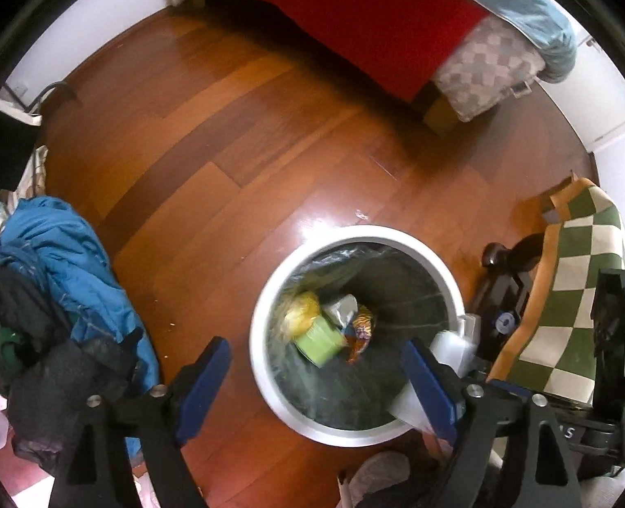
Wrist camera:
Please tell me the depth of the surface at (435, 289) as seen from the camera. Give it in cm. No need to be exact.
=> approximately 28 cm
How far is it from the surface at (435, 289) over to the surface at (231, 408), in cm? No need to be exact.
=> approximately 46 cm
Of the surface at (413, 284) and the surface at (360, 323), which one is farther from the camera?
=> the surface at (360, 323)
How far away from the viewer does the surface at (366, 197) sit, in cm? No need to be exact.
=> approximately 57 cm
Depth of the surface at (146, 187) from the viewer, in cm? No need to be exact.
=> approximately 51 cm
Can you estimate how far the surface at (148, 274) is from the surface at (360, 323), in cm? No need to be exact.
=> approximately 46 cm
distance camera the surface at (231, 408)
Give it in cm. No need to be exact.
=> approximately 44 cm
